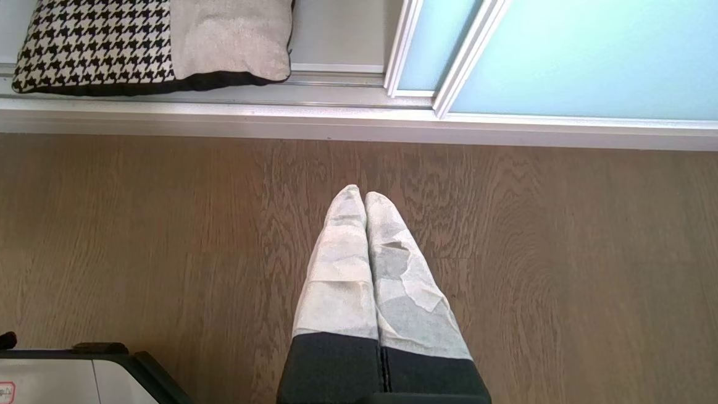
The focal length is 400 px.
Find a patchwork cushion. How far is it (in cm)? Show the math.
Pixel: (150, 43)
Edge pixels: (20, 48), (289, 48)
Size in the image = 289 − 20 = 269 px
Actual size ≈ 39.6 cm
Distance from the camera = focal length × actual size / size in the image = 400 × 39.6 / 269 = 58.9 cm
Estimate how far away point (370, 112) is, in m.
0.689
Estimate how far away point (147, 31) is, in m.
0.576
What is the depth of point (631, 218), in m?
0.711
